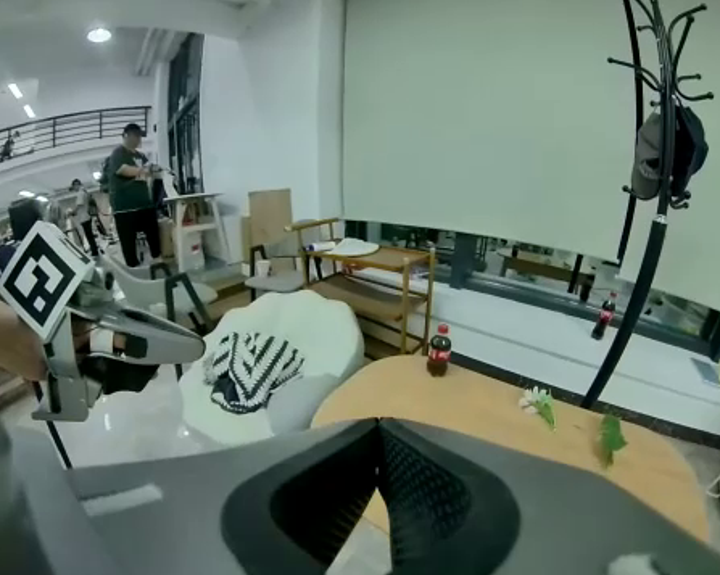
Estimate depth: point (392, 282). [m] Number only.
1.431
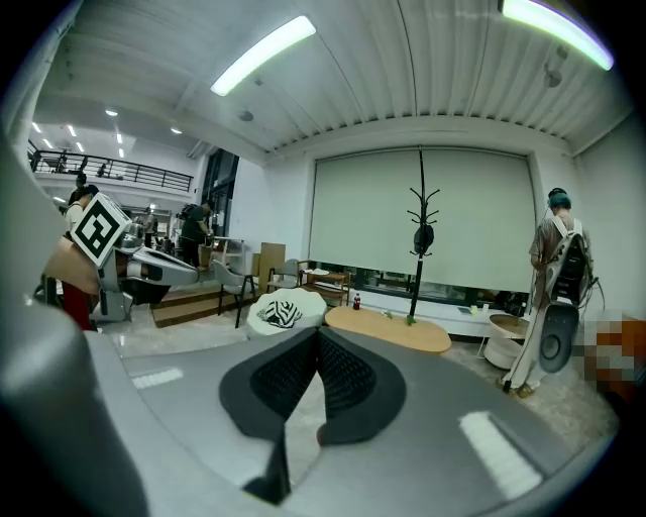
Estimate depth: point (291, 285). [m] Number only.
2.026
